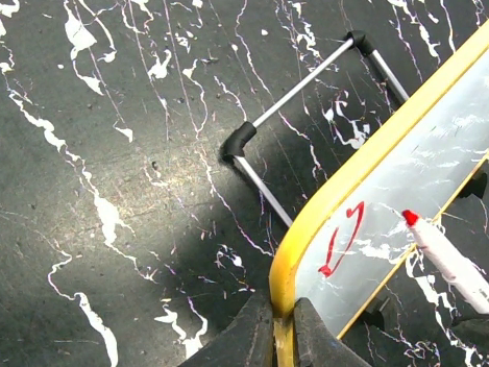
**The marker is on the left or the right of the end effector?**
Right.

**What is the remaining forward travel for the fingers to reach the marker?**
5 mm.

